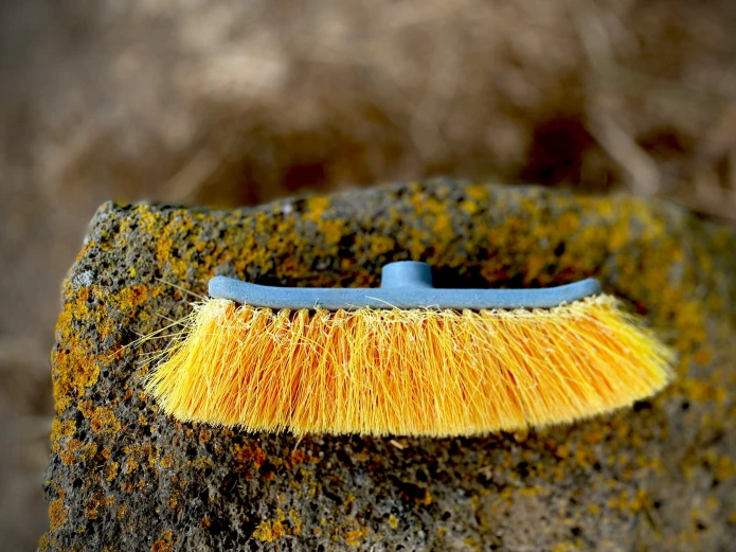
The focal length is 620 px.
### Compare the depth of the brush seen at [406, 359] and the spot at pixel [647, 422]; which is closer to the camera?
brush seen at [406, 359]

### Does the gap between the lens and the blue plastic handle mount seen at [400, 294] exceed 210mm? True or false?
True.

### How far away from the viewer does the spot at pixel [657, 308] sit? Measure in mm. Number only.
519

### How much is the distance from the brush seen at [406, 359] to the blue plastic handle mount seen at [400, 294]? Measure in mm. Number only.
47

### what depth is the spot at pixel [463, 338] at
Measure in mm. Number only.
443

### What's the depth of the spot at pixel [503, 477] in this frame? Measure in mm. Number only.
487

